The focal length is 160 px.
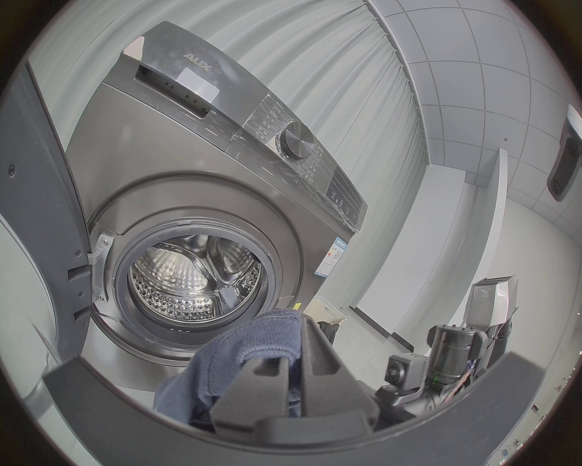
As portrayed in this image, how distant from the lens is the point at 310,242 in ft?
1.119

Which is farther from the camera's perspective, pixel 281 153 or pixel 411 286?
pixel 411 286

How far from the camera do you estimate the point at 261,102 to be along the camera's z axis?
0.185 metres

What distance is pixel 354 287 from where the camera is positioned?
1863mm

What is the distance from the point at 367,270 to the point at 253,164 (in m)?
2.062

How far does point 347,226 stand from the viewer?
0.387m

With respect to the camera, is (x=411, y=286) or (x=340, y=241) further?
(x=411, y=286)

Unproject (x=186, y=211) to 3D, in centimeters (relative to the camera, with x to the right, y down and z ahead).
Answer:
(-15.1, -3.1, 20.1)

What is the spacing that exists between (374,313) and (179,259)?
2.430 metres

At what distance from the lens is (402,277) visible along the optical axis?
1899 mm

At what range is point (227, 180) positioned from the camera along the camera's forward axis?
0.210m

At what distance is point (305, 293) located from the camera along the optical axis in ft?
1.322

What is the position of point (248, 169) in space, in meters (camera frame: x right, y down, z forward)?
(-0.061, -0.091, 0.215)

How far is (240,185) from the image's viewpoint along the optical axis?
0.226 meters

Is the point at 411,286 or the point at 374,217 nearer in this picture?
the point at 374,217

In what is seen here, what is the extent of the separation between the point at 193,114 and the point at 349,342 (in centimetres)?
183.5

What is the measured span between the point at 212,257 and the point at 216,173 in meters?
0.420
